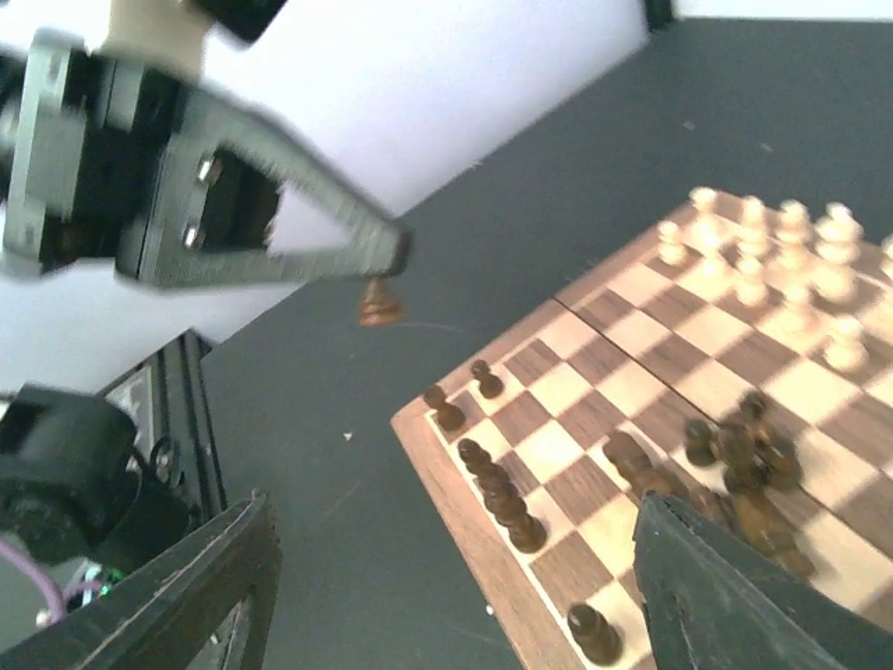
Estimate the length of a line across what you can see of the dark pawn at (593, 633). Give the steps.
True size ≈ 1.4 cm
Edges: (579, 646), (607, 621)
Apparent size = √((607 − 579)² + (646 − 621)²) = 38 px
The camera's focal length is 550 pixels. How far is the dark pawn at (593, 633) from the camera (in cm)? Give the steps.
Depth = focal length × true size ÷ apparent size = 550 × 1.4 ÷ 38 = 20.3 cm
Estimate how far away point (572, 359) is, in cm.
34.2
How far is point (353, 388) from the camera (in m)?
0.451
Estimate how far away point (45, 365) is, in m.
0.612
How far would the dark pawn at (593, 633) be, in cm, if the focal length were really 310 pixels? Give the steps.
Depth = focal length × true size ÷ apparent size = 310 × 1.4 ÷ 38 = 11.4 cm
